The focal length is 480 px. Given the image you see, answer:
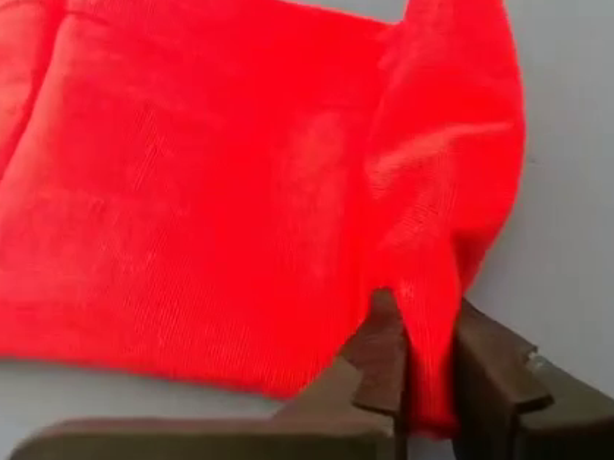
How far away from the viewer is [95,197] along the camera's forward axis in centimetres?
12.5

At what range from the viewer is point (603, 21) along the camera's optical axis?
6.50 inches

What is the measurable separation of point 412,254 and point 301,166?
48mm

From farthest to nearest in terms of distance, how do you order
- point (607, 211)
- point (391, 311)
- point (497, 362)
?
point (607, 211) > point (391, 311) > point (497, 362)

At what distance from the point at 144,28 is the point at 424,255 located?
0.345ft

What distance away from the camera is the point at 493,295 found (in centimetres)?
11.8

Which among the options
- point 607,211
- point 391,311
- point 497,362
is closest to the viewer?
point 497,362

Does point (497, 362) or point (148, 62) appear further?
point (148, 62)

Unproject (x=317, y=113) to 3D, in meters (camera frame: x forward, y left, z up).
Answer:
(0.137, -0.003, 0.033)

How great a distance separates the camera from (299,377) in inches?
4.25

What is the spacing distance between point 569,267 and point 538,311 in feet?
0.055

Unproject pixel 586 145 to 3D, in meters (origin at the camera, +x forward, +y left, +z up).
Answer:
(0.139, -0.088, 0.027)

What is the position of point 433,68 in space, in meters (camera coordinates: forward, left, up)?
(0.109, -0.030, 0.038)

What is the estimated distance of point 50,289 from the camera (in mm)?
117

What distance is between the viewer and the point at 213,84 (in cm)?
13.9

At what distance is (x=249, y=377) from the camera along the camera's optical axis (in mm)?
109

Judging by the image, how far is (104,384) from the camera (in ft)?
0.366

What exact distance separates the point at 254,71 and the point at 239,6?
0.022 metres

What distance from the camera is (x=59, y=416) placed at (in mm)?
109

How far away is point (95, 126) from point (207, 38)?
0.040 meters

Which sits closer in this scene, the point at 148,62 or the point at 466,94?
the point at 466,94

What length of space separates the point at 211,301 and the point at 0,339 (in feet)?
0.150
